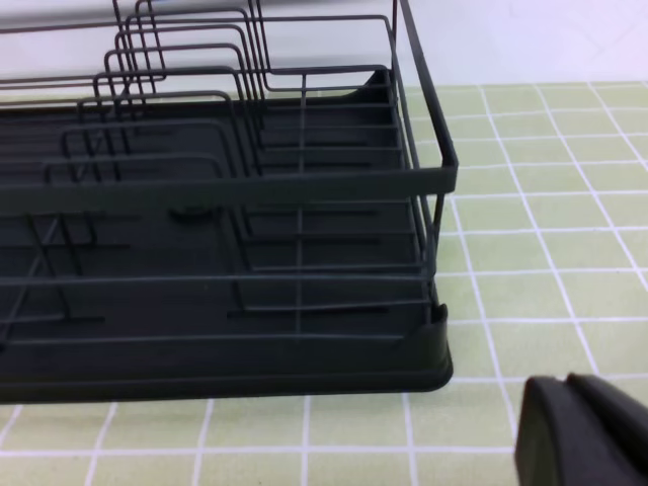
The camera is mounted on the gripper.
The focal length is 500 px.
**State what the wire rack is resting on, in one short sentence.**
The wire rack is resting on a pale, tiled surface with white grid lines.

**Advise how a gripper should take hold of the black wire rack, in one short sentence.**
Grip it firmly by a sturdy part of its outer frame rather than the thin inner wires, and lift it level.

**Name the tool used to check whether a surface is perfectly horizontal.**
A spirit level

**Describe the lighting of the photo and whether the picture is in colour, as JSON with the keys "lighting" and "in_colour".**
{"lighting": "bright", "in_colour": true}

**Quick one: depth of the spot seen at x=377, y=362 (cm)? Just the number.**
29

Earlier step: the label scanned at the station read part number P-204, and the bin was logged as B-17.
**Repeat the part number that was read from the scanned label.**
P-204

